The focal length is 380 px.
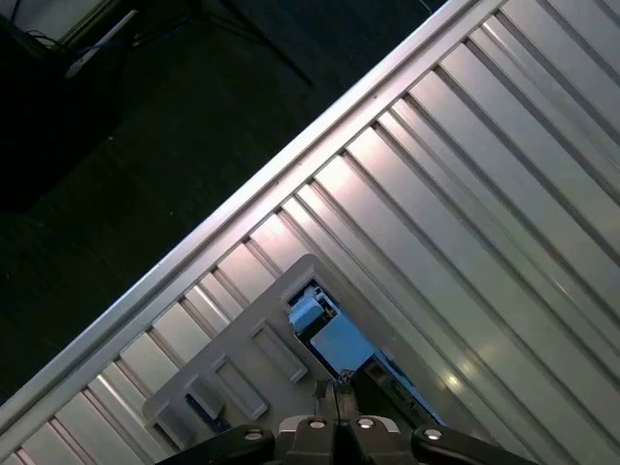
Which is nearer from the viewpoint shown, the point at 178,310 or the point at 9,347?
the point at 178,310

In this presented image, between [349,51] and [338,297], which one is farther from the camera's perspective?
[349,51]

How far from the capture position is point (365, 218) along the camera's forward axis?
1.146 feet

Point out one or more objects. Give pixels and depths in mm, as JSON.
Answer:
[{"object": "holder", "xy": [243, 368], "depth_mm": 334}]

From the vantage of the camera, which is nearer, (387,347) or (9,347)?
(387,347)

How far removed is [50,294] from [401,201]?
118.4 cm

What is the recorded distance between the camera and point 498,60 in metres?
0.356

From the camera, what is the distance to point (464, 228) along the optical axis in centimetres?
34.9

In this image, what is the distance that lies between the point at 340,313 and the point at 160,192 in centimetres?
107.3

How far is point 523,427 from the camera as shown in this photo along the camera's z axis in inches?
13.47

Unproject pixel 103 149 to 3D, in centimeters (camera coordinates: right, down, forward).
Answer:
(-62.6, -26.3, 114.9)

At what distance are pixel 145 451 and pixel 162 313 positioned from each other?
123mm

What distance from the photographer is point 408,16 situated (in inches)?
47.39

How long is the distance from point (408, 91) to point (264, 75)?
3.010ft

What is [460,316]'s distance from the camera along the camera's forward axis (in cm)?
34.6

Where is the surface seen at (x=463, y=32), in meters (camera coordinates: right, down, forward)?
(0.144, -0.192, 0.357)

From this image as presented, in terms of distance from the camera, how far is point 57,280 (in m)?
1.136

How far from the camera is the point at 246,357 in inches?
13.15
